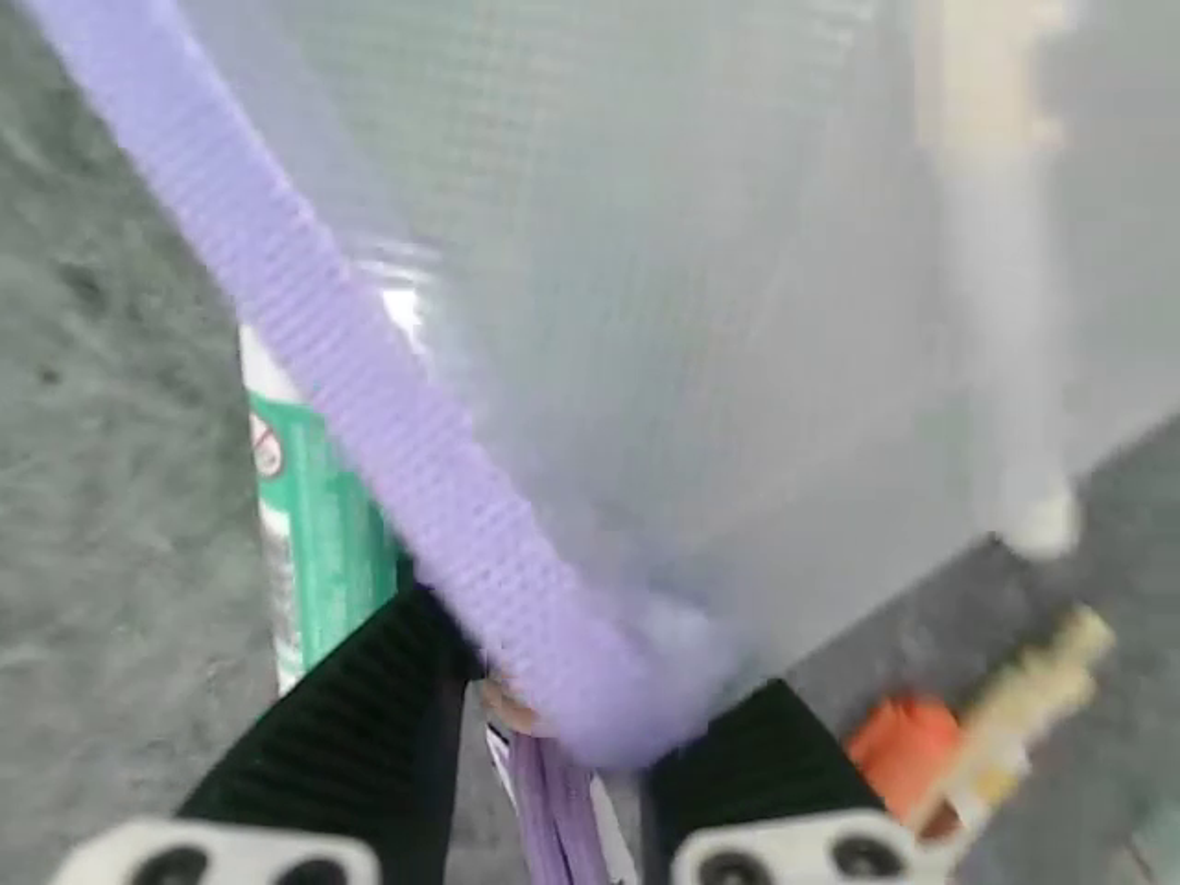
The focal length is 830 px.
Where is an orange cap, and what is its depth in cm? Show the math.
Location: (904, 749)
Endpoints: (870, 714), (939, 778)
Size in pixels = √((939 - 870)² + (778 - 714)²) = 94 px
Real size ≈ 1.7 cm
Depth = focal length × real size / size in pixels = 830 × 1.7 / 94 = 15.0 cm
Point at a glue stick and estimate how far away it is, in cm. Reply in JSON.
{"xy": [305, 537], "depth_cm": 12.1}
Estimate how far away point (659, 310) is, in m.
0.126
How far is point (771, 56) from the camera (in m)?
0.111
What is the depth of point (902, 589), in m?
0.152
